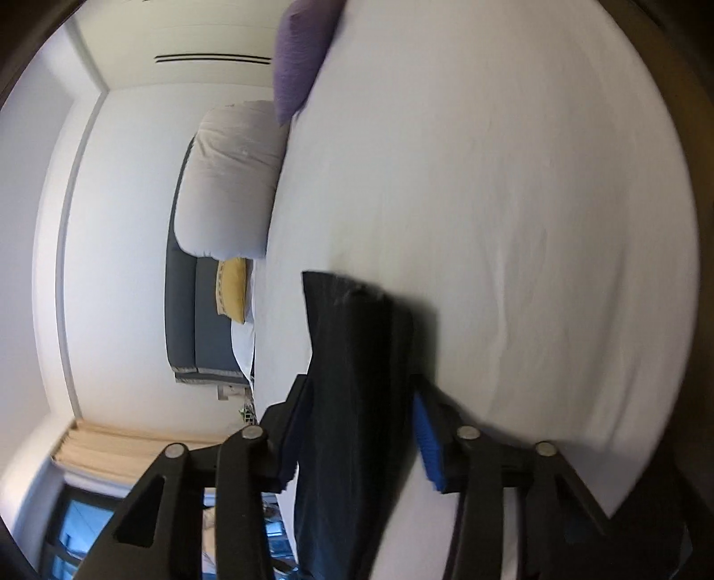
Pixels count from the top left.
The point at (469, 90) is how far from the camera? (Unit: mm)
126 millimetres
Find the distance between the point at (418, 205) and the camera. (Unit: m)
0.18 metres
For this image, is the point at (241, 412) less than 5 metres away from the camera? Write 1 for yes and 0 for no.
1
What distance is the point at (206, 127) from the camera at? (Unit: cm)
76 centimetres
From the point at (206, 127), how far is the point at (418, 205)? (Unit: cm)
105 centimetres
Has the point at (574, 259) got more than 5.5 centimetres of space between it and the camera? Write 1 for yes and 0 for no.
1
